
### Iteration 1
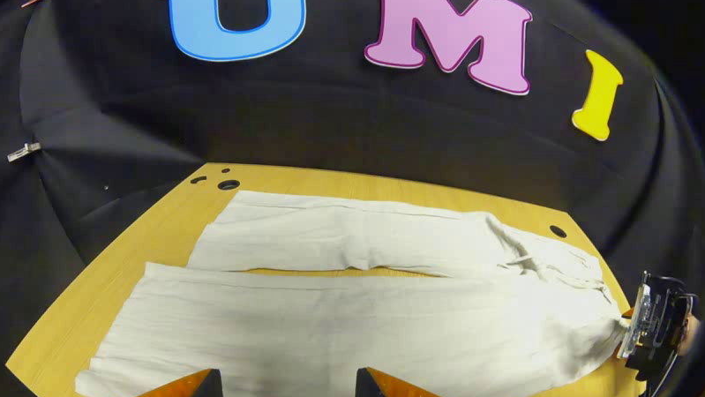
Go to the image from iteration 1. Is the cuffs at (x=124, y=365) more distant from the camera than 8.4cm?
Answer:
Yes.

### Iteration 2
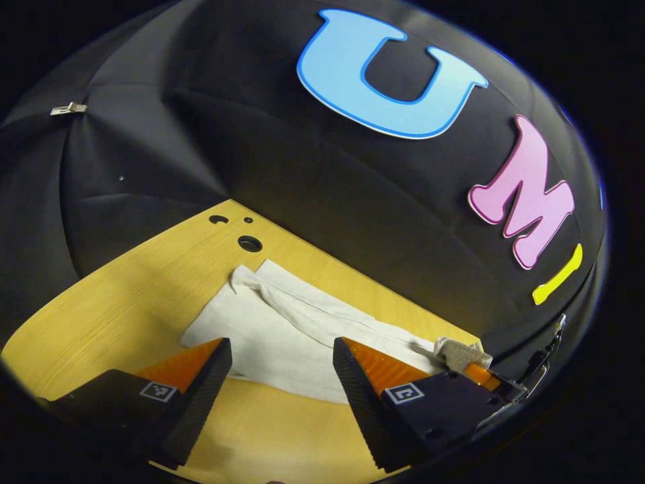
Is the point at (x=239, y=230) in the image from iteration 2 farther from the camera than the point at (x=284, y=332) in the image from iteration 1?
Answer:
Yes.
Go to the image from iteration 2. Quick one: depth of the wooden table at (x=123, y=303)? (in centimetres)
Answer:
17.5
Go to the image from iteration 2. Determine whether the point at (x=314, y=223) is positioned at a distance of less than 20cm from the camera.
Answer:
No.
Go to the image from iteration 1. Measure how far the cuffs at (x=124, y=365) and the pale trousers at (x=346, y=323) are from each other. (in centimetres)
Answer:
28.2
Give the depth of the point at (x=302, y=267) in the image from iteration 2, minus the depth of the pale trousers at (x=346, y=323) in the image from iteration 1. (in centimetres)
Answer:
15.2
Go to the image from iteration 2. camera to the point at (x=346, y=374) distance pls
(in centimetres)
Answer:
10.6
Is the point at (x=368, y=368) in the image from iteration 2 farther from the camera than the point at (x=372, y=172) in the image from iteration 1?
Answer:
No.
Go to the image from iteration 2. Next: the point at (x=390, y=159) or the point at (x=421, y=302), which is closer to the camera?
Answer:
point at (x=390, y=159)
